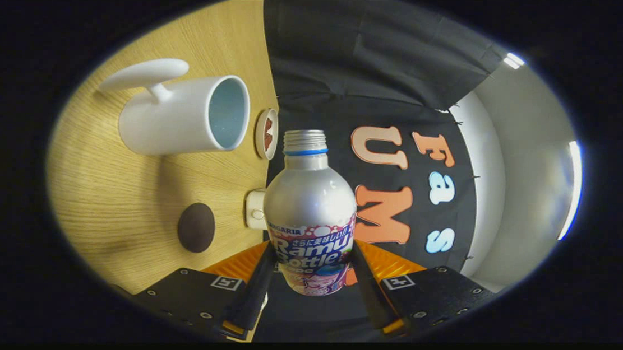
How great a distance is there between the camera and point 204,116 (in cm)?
9.5

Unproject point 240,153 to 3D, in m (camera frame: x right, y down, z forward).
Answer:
(-0.168, -0.060, 0.409)

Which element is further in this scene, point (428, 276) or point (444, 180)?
point (444, 180)

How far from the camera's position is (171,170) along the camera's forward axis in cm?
17.3

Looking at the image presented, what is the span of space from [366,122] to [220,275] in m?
0.892

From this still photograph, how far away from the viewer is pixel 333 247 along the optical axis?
11.0 centimetres

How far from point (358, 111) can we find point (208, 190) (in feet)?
2.608

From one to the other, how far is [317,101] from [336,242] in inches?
33.81

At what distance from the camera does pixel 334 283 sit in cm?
12.9

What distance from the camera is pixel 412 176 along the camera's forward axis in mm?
777

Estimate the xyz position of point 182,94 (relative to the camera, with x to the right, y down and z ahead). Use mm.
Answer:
(-87, -64, 89)

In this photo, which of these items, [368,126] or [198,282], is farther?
[368,126]

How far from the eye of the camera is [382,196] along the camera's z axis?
766 mm

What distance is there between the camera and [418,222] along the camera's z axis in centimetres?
73.5

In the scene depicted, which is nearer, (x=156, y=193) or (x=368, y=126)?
(x=156, y=193)

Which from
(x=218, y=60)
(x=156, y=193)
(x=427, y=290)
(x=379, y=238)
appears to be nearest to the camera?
(x=427, y=290)

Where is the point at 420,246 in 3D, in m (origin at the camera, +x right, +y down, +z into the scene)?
(0.532, 0.391, 0.711)

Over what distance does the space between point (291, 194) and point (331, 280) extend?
91 millimetres

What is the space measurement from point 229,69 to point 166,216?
289 millimetres

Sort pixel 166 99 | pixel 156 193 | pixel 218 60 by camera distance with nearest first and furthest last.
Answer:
pixel 166 99 → pixel 156 193 → pixel 218 60

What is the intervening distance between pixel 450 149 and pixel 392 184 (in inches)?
18.45

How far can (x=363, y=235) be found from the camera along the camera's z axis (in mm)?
739

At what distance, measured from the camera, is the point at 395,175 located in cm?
78.2
